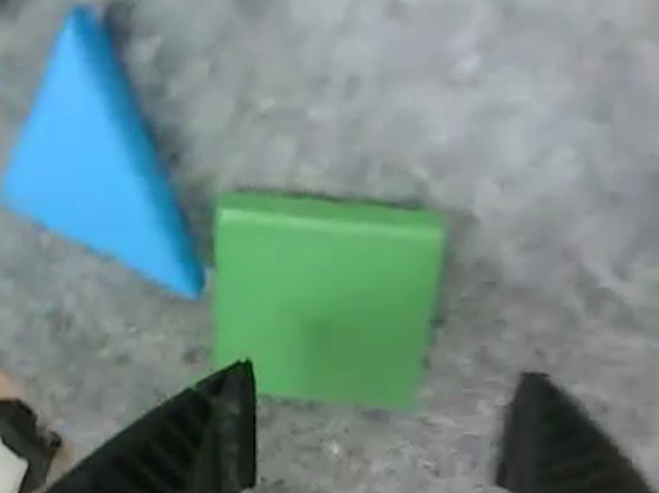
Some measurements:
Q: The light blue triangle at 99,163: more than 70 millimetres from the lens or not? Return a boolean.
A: true
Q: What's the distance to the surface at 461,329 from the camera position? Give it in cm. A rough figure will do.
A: approx. 14 centimetres
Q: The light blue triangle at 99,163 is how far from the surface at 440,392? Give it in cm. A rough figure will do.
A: approx. 7 centimetres
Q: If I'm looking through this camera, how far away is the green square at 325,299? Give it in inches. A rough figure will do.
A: approx. 5 inches
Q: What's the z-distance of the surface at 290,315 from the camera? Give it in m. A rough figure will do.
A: approx. 0.13 metres
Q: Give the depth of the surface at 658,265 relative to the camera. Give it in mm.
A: approx. 135 millimetres
